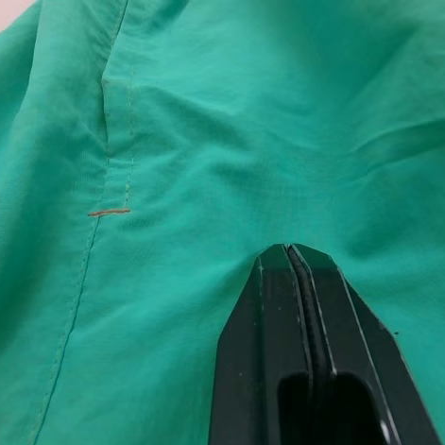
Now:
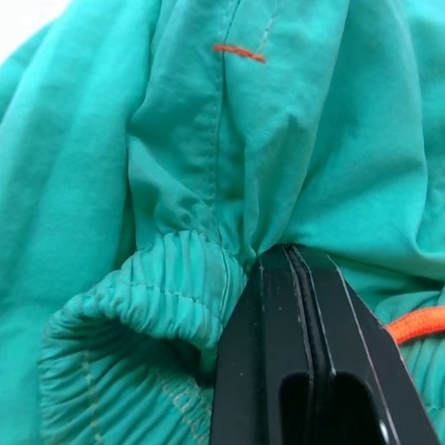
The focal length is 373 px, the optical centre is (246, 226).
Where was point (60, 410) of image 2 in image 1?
out of view
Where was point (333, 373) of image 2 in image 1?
on the gripper
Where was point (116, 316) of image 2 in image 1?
out of view
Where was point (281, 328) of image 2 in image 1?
on the gripper
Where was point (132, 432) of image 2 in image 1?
out of view
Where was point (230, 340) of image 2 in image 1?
on the gripper
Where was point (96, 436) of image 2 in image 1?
out of view
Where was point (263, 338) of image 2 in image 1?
on the gripper
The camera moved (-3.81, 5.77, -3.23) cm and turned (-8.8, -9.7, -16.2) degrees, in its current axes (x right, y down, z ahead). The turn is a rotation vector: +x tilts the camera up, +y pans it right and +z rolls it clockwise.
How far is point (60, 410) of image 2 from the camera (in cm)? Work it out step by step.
Match in image 1: out of view, so can't triangulate
Depth ≈ 6.5 cm
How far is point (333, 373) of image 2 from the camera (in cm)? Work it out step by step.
Match in image 1: it moves with the camera, so can't triangulate
Depth ≈ 5.6 cm
